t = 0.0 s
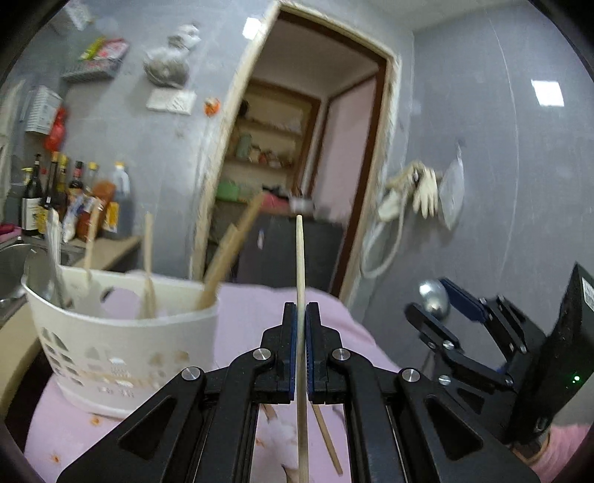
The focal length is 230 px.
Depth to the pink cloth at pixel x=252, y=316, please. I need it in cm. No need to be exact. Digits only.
39
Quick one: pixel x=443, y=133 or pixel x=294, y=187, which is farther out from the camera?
pixel x=294, y=187
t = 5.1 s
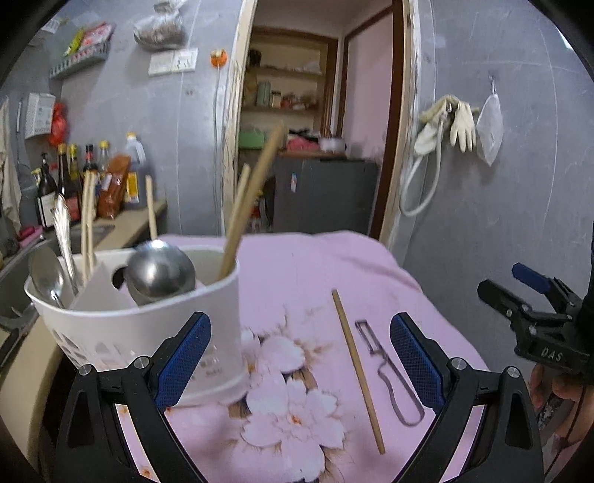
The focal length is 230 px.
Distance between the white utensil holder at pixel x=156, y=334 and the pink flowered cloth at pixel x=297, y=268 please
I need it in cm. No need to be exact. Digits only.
28
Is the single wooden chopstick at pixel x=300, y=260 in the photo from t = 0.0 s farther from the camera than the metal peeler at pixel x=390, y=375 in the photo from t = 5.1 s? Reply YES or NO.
NO
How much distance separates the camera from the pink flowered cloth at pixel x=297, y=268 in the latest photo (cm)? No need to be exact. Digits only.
37
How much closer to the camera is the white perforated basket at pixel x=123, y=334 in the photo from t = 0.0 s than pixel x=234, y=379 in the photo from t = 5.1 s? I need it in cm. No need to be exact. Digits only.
6
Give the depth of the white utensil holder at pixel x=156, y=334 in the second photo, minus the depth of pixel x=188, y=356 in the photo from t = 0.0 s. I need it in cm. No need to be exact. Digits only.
-4
